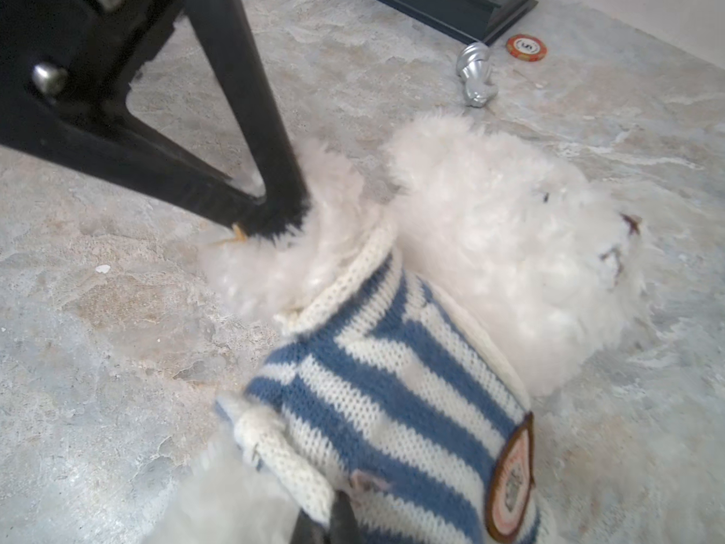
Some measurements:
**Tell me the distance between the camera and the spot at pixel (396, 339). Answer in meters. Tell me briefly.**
About 0.110 meters.

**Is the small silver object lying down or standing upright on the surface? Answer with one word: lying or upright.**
lying

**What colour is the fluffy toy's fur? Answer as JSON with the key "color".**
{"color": "white"}

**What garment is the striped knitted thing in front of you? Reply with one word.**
sweater

